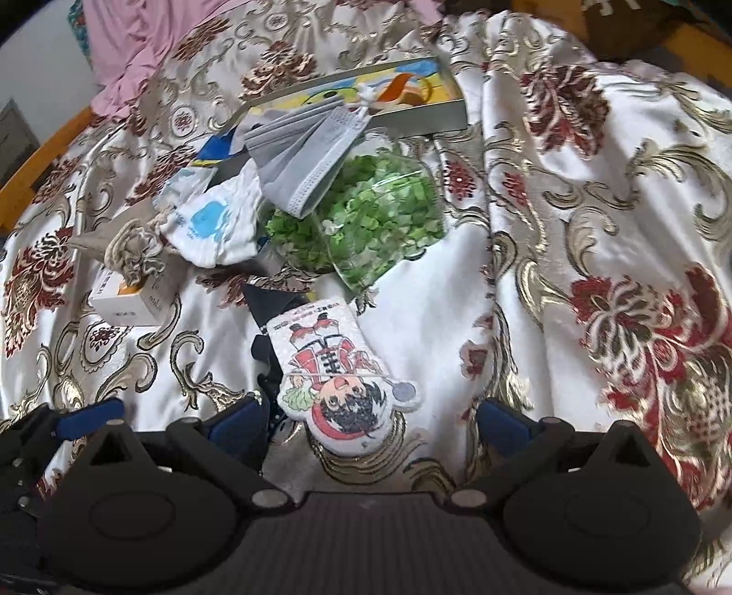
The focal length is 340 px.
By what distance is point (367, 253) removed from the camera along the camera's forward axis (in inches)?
8.92

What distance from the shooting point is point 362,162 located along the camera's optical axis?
0.258 metres

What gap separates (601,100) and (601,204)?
0.115 meters

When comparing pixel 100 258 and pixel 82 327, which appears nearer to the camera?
pixel 100 258

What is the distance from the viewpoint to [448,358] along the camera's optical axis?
20.5 centimetres

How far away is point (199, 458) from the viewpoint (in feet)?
0.222

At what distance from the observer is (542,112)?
0.286 meters

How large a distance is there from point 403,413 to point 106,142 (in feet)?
2.258

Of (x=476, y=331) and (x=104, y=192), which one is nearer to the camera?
(x=476, y=331)

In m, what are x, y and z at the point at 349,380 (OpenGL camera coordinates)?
(-0.012, -0.035, -0.190)

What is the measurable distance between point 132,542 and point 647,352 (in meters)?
0.238

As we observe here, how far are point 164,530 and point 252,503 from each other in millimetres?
18

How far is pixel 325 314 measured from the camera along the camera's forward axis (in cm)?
21.2

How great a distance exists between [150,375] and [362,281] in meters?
0.185

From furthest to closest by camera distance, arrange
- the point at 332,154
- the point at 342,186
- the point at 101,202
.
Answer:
1. the point at 101,202
2. the point at 342,186
3. the point at 332,154

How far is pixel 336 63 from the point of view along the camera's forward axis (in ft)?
1.689

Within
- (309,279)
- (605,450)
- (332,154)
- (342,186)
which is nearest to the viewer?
(605,450)

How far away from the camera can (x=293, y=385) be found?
7.42 inches

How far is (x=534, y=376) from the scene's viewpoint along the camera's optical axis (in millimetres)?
146

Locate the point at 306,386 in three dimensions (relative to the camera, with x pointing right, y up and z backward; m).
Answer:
(-0.036, -0.038, -0.188)

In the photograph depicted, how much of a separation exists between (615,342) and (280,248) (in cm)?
26.2

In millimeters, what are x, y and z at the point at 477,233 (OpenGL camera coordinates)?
(76, 61, -228)

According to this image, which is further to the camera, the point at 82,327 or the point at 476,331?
the point at 82,327
